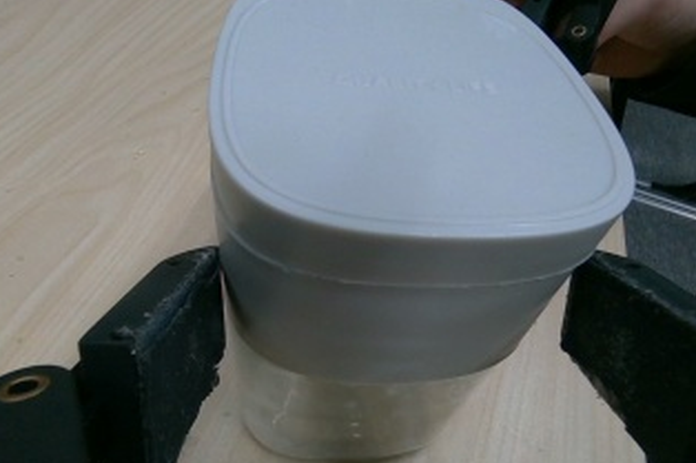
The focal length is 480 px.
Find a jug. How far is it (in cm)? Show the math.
Location: (415, 202)
Endpoints: (216, 220), (615, 220)
Span in pixels = 615 - 216 = 399 px
True span ≈ 6.6 cm
Distance = focal length × true span / span in pixels = 480 × 6.6 / 399 = 7.9 cm
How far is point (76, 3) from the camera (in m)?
0.315
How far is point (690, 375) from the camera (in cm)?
6.9
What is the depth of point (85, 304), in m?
0.179
